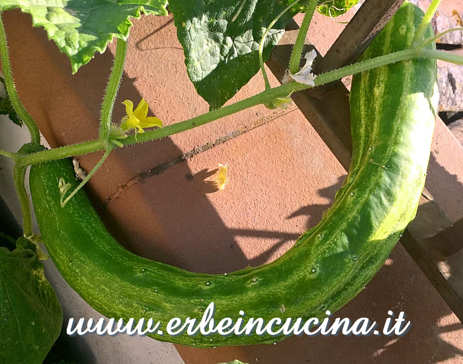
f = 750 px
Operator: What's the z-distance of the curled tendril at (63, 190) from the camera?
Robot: around 21.1 in
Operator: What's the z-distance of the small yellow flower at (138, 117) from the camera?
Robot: around 20.1 in
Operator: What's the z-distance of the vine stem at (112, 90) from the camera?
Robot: around 18.7 in
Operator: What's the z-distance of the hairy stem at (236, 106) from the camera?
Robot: around 19.5 in
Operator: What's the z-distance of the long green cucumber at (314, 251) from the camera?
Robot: around 19.6 in
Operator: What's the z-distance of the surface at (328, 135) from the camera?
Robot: around 21.9 in
